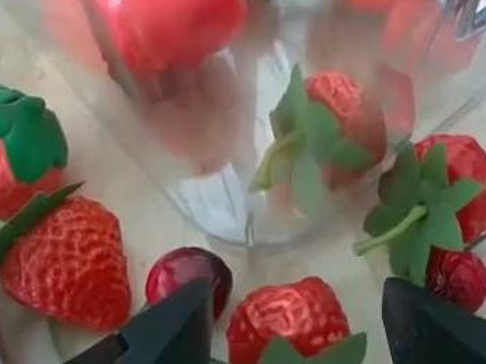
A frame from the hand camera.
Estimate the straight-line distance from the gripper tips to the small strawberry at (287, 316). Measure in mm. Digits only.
8
